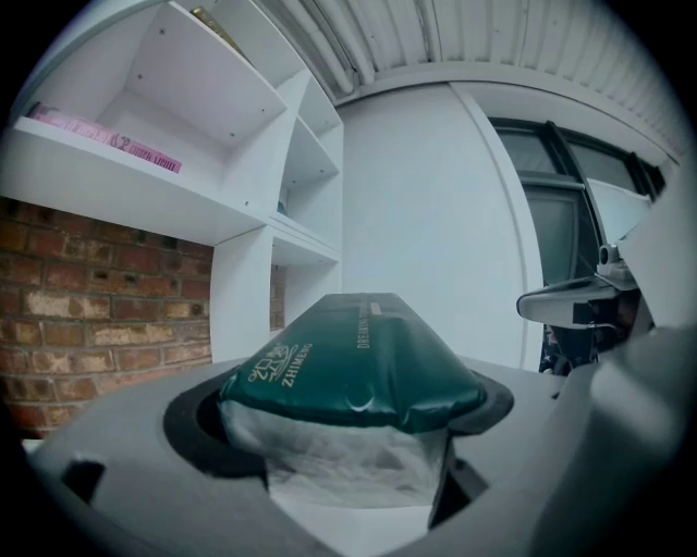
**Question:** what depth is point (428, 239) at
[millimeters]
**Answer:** Its depth is about 740 millimeters.

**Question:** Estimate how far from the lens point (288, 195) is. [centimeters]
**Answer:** The depth is 62.8 centimeters.

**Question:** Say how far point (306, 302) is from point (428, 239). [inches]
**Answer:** Around 24.6 inches, point to point.

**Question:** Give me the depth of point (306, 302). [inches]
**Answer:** 21.4 inches from the camera.

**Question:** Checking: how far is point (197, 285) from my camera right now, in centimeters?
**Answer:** I'd say 37.1 centimeters.

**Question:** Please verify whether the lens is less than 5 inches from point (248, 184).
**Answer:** No.

